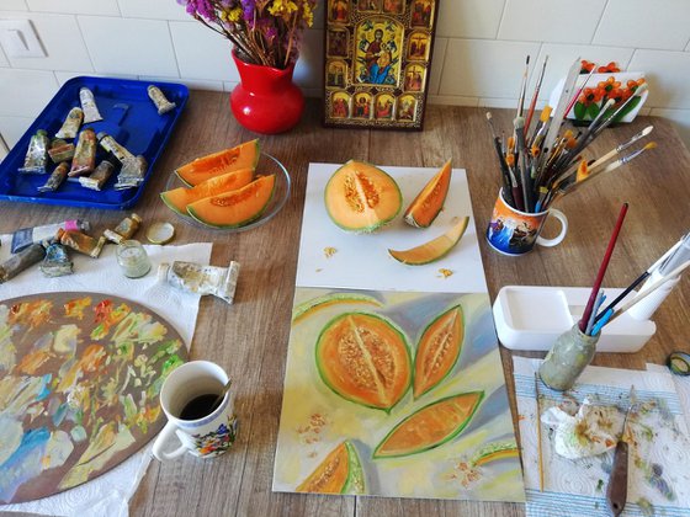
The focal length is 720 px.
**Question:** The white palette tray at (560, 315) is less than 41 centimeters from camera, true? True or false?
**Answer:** False.

